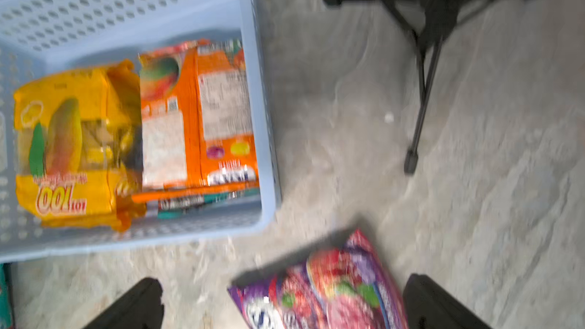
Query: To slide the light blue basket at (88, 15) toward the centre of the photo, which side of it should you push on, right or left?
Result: left
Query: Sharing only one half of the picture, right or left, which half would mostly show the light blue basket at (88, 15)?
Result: left
